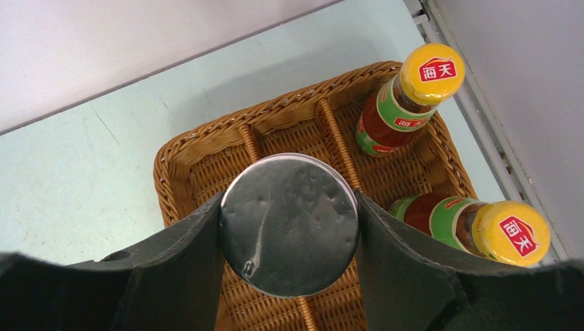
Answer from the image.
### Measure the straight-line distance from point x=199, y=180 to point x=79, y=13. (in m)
0.200

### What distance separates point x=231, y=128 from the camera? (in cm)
31.0

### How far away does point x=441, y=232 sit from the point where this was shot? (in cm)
19.4

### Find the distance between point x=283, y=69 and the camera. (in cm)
38.1

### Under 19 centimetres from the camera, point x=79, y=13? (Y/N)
N

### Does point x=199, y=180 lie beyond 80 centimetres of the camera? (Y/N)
N

